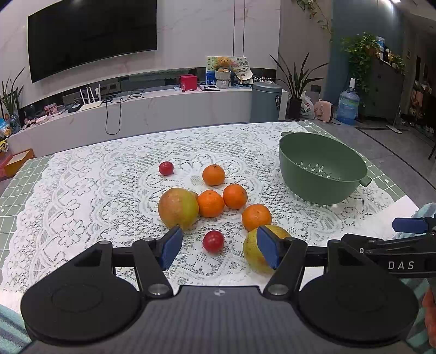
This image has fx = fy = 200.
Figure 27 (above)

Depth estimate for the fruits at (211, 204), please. Around 1.1ft
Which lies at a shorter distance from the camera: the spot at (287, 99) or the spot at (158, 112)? The spot at (158, 112)
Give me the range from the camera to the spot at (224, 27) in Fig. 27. Around 4.8ft
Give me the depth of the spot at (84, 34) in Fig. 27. Around 3.4ft
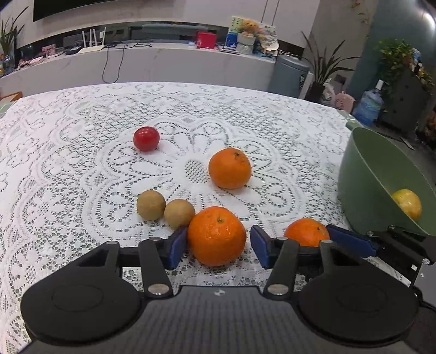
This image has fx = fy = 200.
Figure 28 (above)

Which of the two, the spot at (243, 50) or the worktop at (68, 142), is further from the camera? The spot at (243, 50)
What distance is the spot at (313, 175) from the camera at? Around 0.9ft
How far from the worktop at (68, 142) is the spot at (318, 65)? Around 6.3ft
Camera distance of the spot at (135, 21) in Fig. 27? Around 3.7ft
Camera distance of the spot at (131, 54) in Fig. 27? Around 4.5ft
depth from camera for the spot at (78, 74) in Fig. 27 Around 4.3ft
